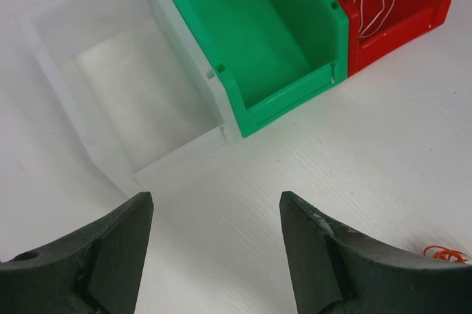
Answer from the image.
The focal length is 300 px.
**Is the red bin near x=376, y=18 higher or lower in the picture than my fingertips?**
higher

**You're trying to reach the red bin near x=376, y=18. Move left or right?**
right

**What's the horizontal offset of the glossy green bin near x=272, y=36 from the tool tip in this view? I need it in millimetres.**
right by 61

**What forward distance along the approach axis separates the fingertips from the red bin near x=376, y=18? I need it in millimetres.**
244

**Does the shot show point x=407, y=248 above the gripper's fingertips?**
no

